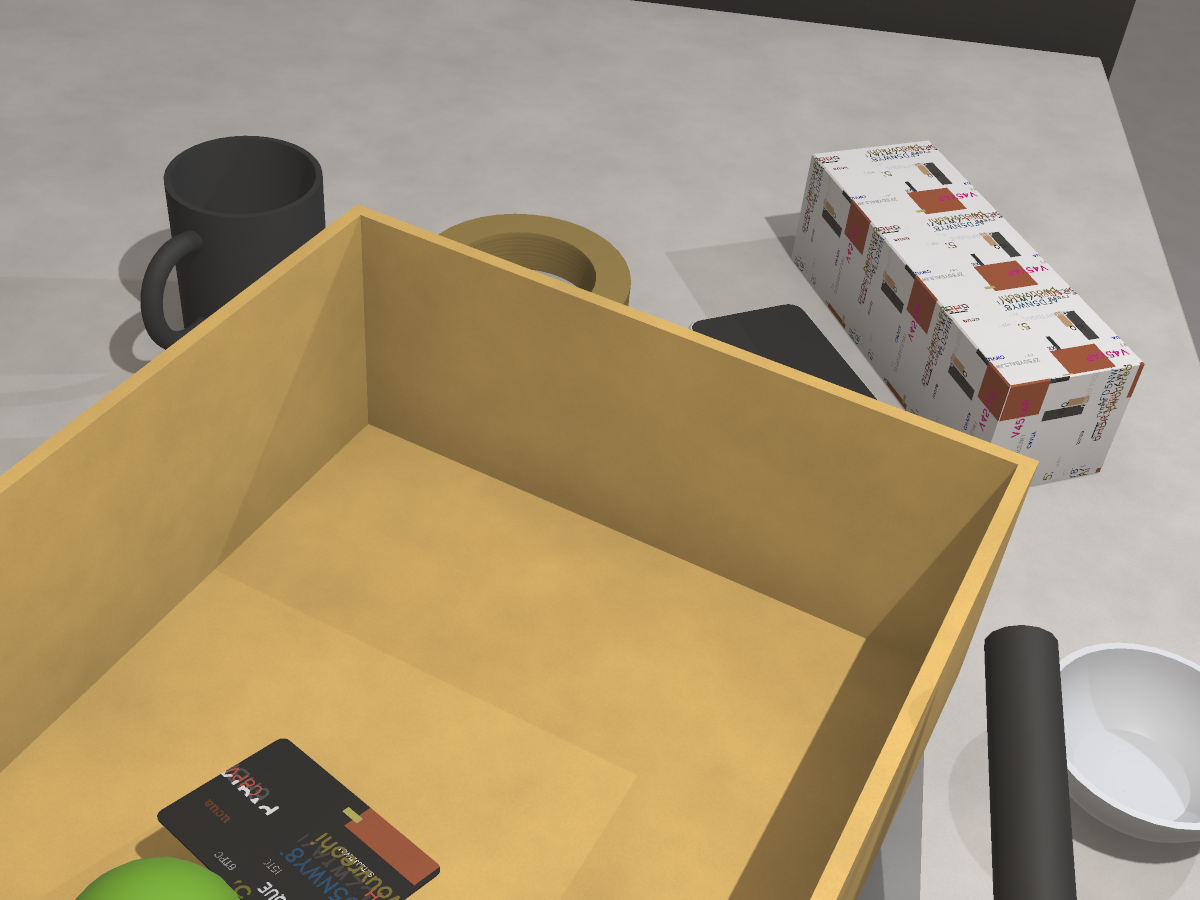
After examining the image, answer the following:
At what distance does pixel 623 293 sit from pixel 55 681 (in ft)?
1.132

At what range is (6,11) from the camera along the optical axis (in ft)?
3.221

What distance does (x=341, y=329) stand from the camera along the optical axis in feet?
2.086

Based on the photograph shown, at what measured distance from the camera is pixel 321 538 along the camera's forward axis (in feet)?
2.078

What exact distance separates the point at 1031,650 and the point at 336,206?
533mm

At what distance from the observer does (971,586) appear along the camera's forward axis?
479 mm

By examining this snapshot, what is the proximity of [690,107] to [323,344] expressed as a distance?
1.366 feet

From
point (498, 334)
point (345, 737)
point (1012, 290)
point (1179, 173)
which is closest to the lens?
point (345, 737)

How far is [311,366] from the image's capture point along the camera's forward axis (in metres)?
0.624

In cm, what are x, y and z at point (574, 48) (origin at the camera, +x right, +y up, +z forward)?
(-1.8, 27.9, 100.7)

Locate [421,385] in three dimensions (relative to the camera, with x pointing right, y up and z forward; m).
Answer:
(-0.081, 0.029, 0.658)

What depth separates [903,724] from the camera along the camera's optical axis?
1.422 feet

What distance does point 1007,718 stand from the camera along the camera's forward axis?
417 mm

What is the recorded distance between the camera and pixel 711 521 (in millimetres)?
619

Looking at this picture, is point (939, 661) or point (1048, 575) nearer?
point (939, 661)

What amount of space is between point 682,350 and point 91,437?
0.223m

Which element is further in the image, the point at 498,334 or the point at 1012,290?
the point at 1012,290
